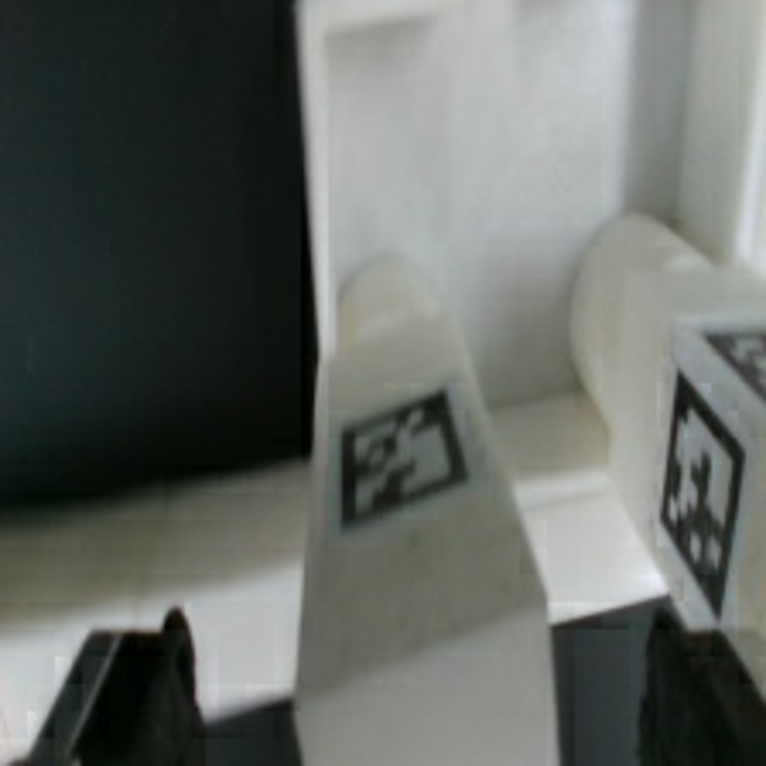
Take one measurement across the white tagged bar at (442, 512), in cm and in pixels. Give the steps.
Actual size ≈ 3.2 cm
Opposite edges: (312, 512), (518, 512)
Apparent size = 518 − 312 = 206 px
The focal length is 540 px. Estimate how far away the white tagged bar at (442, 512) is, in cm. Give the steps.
Depth = focal length × actual size ÷ apparent size = 540 × 3.2 ÷ 206 = 8.4 cm
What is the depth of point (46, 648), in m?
0.128
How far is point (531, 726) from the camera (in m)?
0.072
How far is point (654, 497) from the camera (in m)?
0.118
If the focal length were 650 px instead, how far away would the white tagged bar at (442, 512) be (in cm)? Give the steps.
Depth = focal length × actual size ÷ apparent size = 650 × 3.2 ÷ 206 = 10.1 cm
